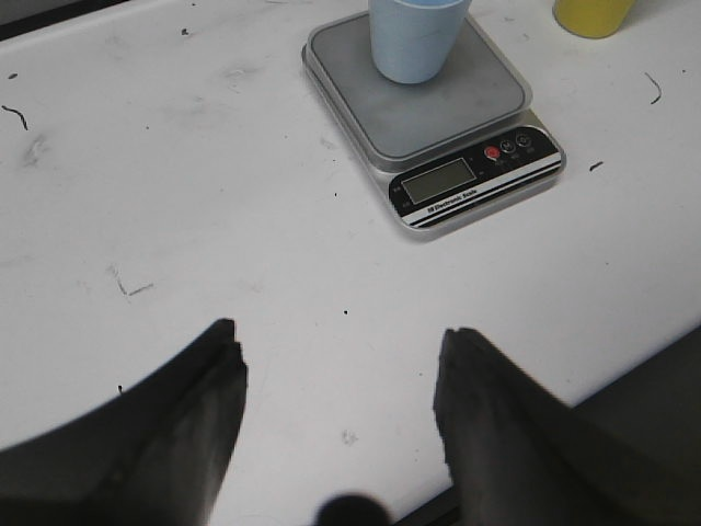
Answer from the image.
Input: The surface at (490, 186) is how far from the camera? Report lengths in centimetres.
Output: 40.1 centimetres.
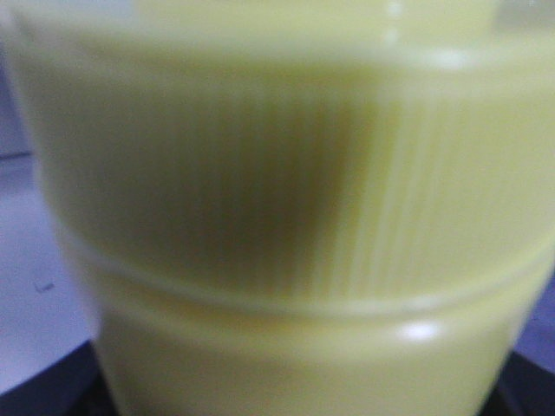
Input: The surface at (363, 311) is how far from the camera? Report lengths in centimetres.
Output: 9.5 centimetres.
